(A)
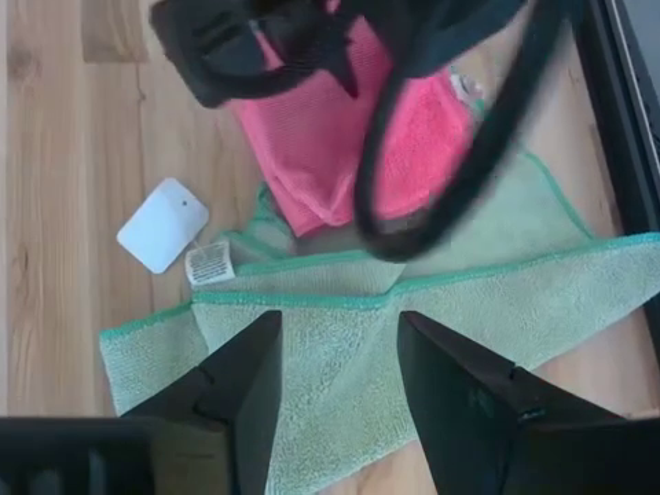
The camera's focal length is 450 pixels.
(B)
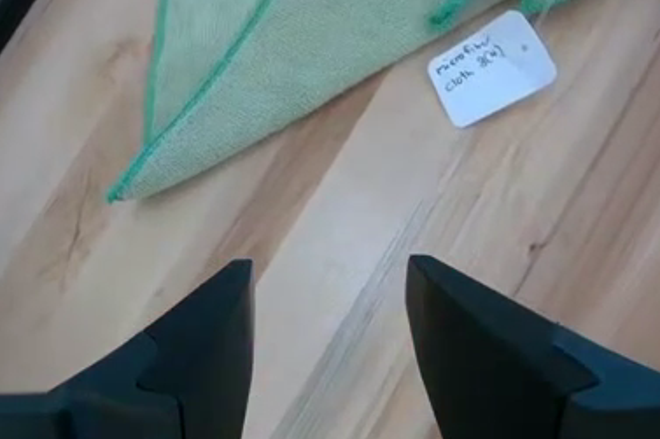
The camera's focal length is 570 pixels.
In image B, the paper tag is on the right.
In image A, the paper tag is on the left.
